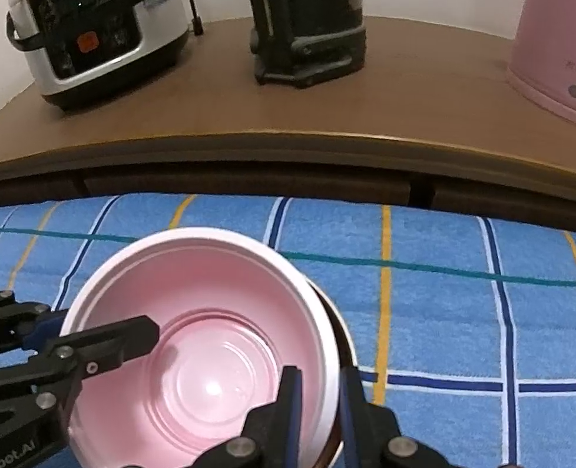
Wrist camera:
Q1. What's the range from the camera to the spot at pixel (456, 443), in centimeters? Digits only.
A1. 15

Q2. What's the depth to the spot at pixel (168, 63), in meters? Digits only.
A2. 0.40

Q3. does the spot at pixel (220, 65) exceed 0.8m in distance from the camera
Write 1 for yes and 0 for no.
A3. 0

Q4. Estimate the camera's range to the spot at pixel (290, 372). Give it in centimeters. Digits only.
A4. 11

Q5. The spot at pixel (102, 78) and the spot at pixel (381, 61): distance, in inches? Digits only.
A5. 12

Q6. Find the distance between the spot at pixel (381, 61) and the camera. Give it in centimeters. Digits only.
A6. 36

